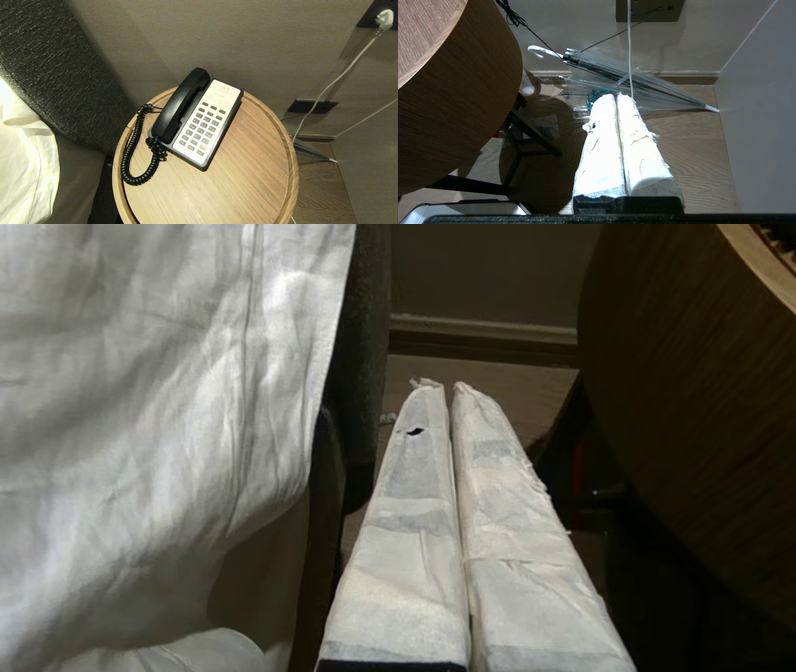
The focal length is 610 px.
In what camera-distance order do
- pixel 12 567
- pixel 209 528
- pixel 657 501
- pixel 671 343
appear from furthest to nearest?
pixel 657 501, pixel 671 343, pixel 209 528, pixel 12 567

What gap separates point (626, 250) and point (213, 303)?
20.6 centimetres

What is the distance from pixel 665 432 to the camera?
300mm

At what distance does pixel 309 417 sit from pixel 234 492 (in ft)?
0.169

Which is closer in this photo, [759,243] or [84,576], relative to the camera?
[84,576]

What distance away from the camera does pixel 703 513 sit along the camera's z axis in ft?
0.972

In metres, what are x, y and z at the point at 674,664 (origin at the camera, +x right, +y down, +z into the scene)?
(0.312, 0.245, 0.688)

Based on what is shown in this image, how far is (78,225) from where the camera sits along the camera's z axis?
161mm

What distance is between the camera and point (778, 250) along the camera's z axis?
0.224 metres

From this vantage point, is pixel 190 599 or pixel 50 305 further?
pixel 190 599

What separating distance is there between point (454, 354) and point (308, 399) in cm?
70.0

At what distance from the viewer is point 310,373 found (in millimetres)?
242

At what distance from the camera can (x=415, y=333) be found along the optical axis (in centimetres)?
89.1

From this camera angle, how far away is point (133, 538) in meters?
0.165

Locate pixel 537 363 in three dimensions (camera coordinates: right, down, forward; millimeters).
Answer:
(213, -129, 921)

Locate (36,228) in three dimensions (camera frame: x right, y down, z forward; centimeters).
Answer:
(-9.2, -5.6, 15.0)

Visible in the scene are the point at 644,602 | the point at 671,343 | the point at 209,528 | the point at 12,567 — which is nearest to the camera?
the point at 12,567

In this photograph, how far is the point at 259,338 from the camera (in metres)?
0.226

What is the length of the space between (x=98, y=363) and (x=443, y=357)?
2.536ft

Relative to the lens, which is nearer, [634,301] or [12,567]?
[12,567]

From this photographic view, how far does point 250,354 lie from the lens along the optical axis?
0.725 feet

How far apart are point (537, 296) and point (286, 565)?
60.2 cm

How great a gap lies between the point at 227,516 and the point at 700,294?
0.202 metres
